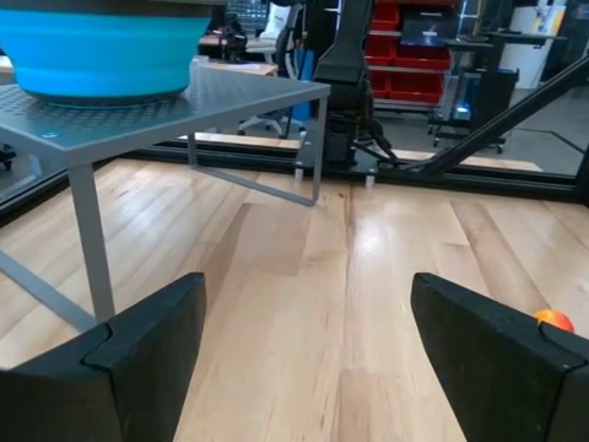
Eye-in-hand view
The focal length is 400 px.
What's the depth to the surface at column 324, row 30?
379.7cm
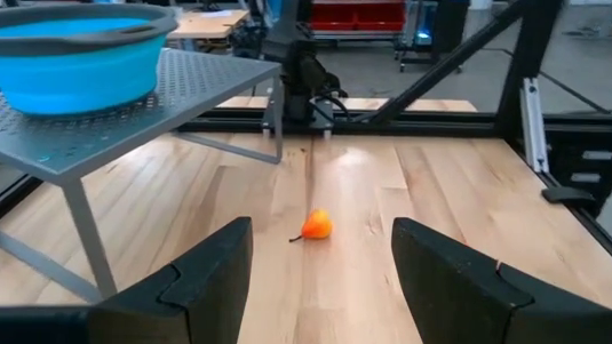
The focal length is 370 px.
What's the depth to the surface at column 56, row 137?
30.7cm
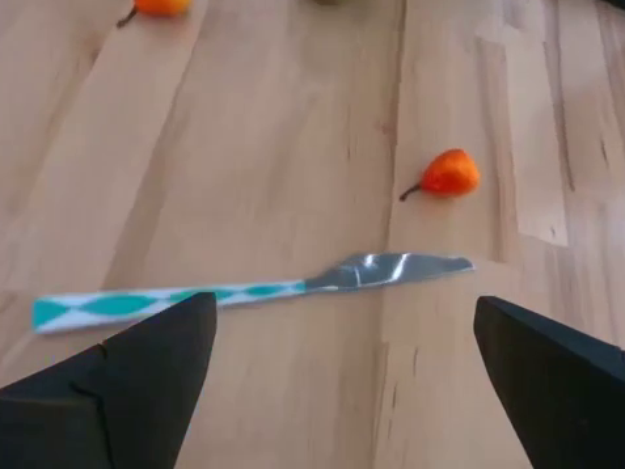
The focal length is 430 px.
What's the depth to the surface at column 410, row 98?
30.0cm
